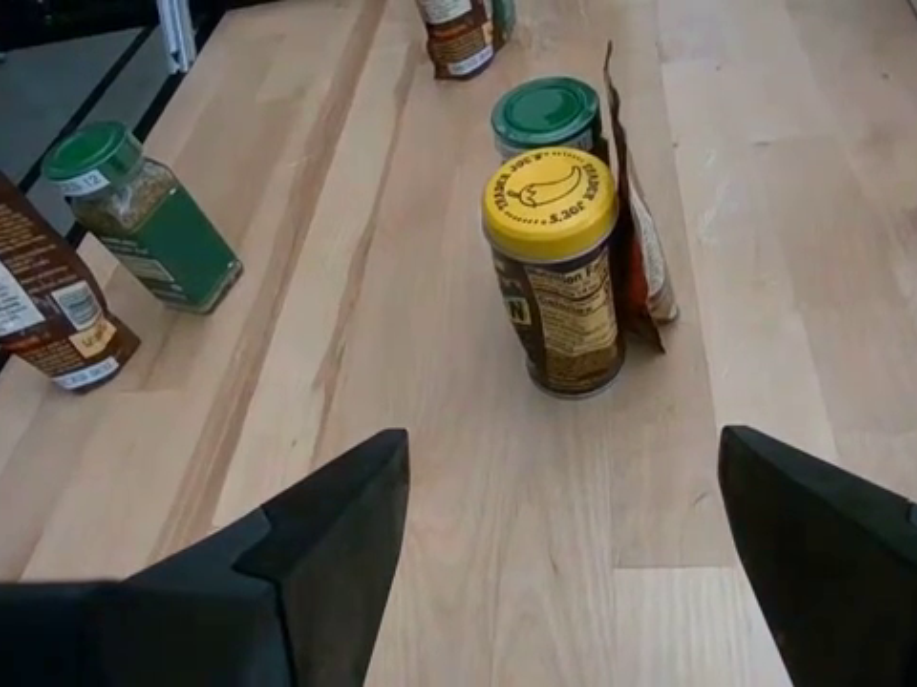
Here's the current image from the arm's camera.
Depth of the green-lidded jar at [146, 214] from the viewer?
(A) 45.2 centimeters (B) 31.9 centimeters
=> B
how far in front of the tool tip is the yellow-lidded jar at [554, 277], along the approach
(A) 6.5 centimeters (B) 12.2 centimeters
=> B
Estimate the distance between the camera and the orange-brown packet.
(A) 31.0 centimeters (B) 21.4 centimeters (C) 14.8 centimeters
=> A
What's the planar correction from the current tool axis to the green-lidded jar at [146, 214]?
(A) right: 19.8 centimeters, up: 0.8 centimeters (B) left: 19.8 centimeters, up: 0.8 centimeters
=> B
